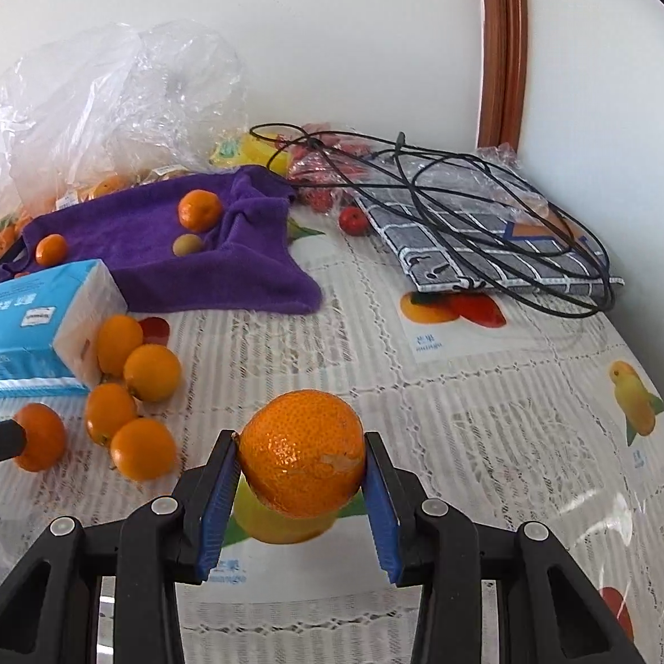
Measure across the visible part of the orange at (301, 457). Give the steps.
True span ≈ 4.1 cm
Edges: (295, 391), (308, 517)
Span in the image = √((308 - 295)² + (517 - 391)²) = 127 px
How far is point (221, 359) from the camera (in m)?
0.217
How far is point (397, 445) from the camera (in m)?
0.168
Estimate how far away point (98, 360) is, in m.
0.201
